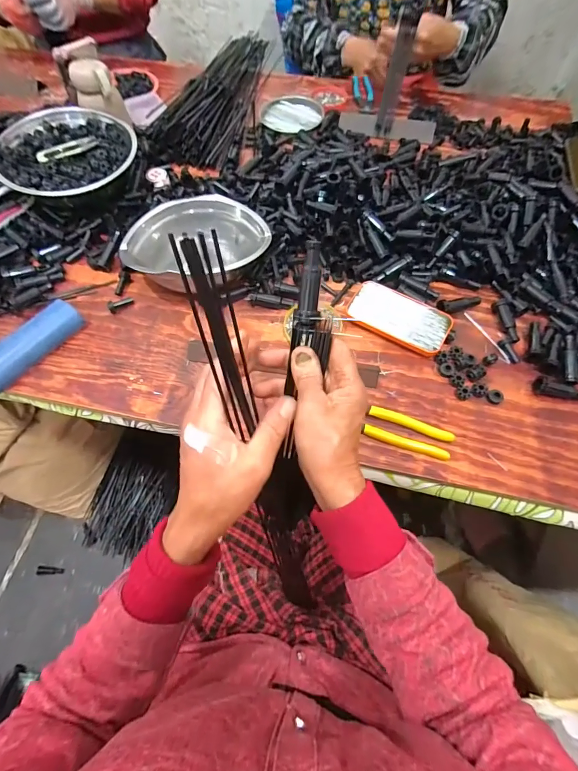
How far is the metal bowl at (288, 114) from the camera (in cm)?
81.5
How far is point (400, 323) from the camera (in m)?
0.547
